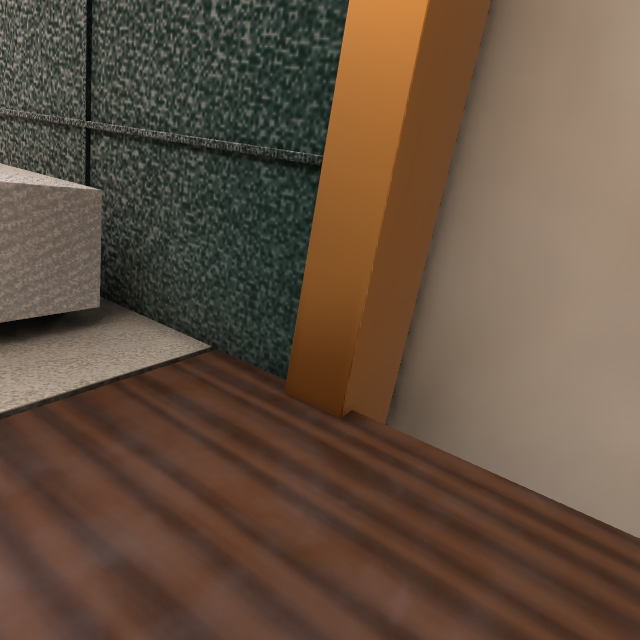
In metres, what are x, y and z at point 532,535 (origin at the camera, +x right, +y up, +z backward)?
(0.178, -0.180, -0.360)

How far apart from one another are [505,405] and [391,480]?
28.7 cm

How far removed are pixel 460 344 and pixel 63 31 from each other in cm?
76.9

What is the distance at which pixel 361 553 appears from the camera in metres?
0.312

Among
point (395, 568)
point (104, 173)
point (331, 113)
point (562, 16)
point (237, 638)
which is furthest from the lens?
point (104, 173)

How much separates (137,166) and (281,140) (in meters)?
0.260

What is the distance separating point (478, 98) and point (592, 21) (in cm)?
13.4

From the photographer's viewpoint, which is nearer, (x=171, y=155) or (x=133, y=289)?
(x=171, y=155)

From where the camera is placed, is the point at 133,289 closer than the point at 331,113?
No

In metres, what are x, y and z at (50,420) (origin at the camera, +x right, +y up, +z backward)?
(-0.247, -0.092, -0.395)

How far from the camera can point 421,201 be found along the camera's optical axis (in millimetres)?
500

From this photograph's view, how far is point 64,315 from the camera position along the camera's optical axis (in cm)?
63.2

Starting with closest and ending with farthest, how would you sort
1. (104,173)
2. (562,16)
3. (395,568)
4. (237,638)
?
(237,638)
(395,568)
(562,16)
(104,173)

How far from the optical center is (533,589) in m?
0.308

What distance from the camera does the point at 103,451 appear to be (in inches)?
14.46

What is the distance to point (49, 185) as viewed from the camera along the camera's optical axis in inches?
19.78

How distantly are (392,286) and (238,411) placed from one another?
0.736 ft

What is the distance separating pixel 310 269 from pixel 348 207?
0.080 m

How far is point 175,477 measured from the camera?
35.3 cm

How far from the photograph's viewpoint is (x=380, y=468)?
1.352 ft

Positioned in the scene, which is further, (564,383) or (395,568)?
(564,383)

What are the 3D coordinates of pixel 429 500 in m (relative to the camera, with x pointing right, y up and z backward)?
(0.097, -0.159, -0.380)

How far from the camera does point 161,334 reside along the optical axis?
24.69 inches
